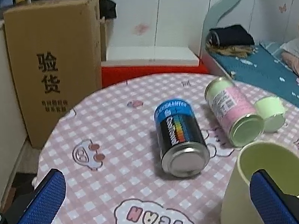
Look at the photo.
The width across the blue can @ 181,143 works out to 0.061 m.
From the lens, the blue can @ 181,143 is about 0.286 m away.
